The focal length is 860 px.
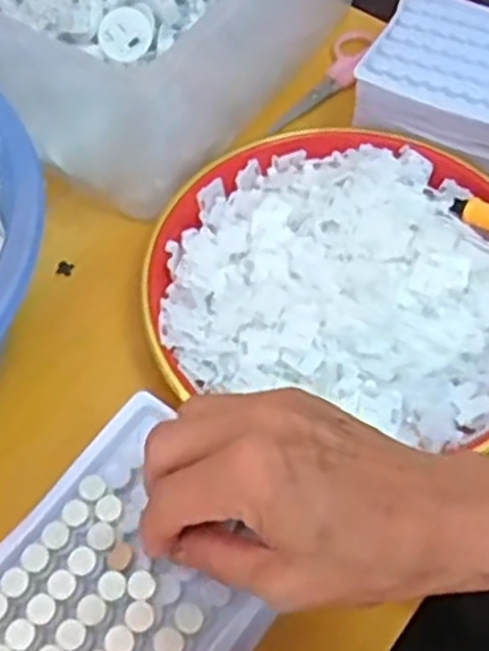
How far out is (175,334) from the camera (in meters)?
0.439

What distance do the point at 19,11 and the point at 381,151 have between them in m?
0.261

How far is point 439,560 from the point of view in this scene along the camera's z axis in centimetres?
29.0

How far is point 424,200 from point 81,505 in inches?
10.20

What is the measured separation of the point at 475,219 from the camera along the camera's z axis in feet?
1.601

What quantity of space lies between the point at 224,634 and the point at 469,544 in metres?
0.103

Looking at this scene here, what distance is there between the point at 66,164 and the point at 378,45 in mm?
203

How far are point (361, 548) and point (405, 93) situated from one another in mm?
301

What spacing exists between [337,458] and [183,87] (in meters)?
0.292

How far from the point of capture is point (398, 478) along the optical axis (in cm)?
29.9

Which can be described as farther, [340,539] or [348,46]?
[348,46]

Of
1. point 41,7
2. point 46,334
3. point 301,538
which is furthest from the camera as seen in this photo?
point 41,7

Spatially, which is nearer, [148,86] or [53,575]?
[53,575]

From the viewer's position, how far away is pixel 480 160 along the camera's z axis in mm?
509

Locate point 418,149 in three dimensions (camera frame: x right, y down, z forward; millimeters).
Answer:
(103, -105, 507)

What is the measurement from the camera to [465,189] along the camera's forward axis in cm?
50.1

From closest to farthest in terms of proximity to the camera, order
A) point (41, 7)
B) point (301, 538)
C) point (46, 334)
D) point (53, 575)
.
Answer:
point (301, 538) < point (53, 575) < point (46, 334) < point (41, 7)

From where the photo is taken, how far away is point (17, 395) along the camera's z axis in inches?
18.15

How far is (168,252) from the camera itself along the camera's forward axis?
472mm

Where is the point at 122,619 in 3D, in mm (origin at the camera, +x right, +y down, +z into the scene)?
(-47, 111, 333)

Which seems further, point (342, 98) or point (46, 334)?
point (342, 98)

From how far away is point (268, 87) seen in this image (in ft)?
1.756

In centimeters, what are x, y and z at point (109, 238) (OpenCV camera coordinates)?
(-8.1, -5.2, 50.4)
